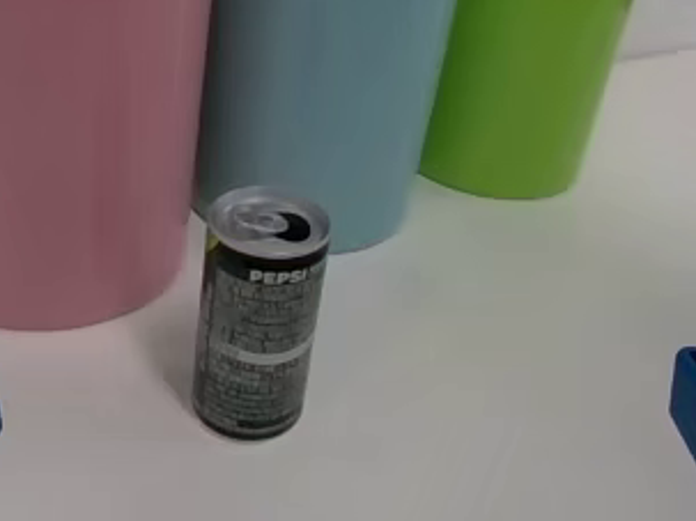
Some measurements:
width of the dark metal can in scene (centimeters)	5.0
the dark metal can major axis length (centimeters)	11.1
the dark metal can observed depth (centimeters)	37.1
